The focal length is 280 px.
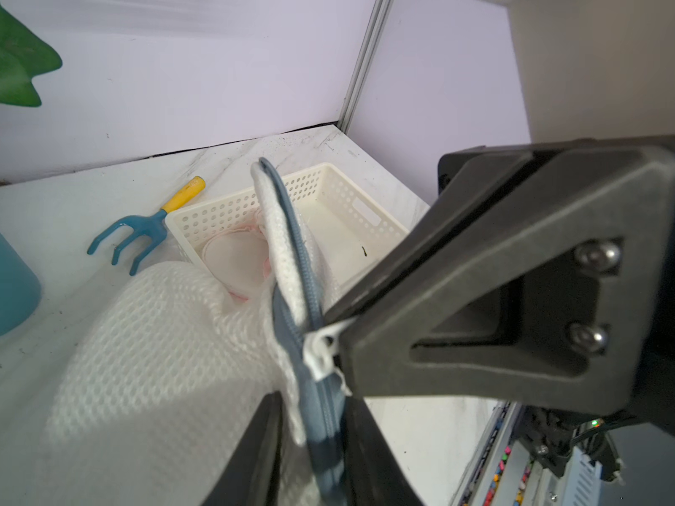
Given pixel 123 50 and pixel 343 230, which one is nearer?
pixel 123 50

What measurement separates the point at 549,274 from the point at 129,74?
0.590m

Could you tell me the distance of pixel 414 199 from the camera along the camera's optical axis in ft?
2.520

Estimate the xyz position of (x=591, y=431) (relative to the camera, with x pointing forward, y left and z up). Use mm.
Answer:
(453, -374, -247)

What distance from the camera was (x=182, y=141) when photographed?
56.4cm

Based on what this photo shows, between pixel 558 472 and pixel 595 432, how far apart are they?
92mm

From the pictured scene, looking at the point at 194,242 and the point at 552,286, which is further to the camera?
the point at 194,242

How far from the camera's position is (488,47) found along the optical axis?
61.6 cm

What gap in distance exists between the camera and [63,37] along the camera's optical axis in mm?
351

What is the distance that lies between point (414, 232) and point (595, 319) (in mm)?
47

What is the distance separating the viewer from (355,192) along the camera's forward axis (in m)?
0.561

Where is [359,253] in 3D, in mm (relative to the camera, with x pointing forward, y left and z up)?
(567, -40, -1)

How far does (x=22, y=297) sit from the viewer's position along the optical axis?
296 mm

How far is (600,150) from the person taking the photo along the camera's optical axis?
0.073 metres

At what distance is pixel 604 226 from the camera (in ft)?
0.219

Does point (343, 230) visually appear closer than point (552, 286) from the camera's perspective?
No

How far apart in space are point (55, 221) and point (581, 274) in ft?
1.892

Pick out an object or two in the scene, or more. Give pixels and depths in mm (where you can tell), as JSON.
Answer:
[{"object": "tabletop", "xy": [27, 218], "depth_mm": 378}, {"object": "white basket", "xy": [233, 209], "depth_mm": 453}, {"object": "grey-blue zipper", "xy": [305, 268]}]
